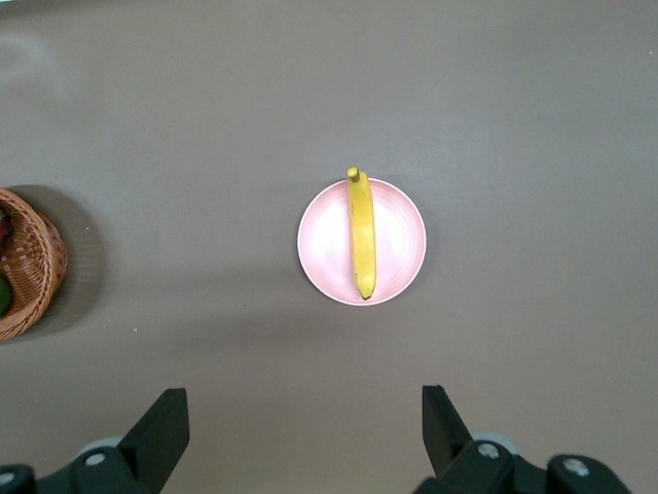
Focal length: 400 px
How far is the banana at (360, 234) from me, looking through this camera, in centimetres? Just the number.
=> 57.7
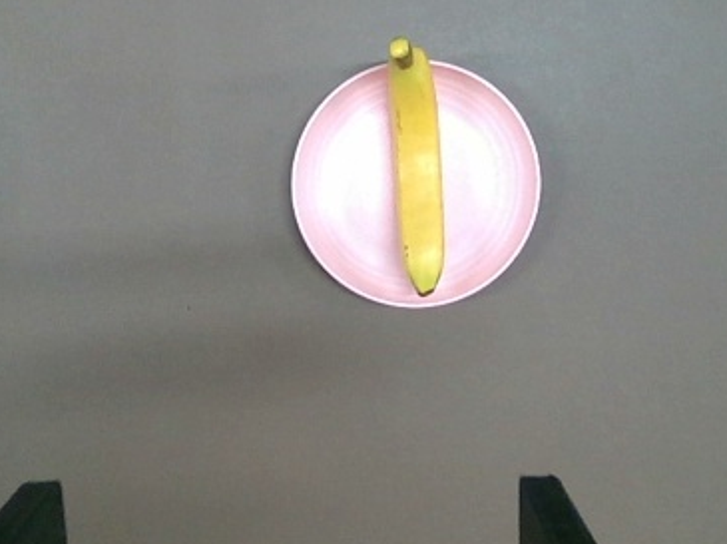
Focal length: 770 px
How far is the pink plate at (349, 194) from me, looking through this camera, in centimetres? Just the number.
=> 62.2
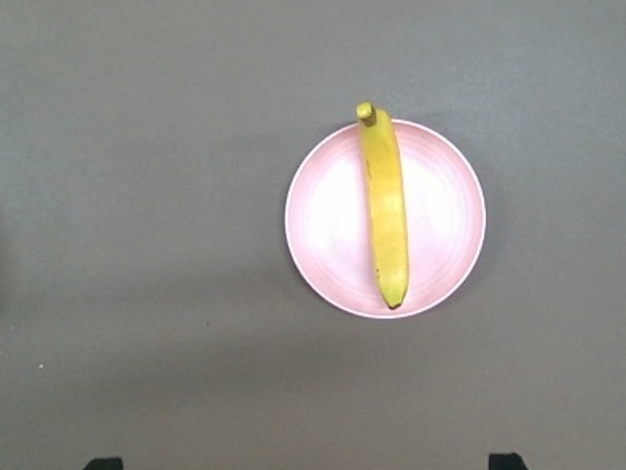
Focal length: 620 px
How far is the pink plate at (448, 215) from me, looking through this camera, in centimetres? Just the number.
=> 60.6
